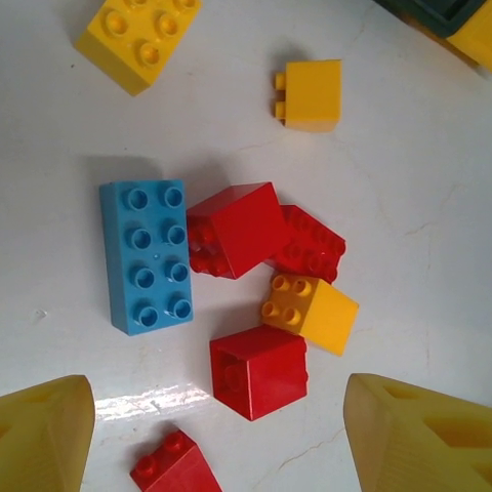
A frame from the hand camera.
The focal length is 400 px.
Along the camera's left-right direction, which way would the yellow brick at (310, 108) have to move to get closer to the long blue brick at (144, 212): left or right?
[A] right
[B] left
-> [B]
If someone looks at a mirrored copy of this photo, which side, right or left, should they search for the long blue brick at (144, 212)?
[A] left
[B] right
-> [B]
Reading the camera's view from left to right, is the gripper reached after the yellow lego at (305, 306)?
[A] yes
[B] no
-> [B]
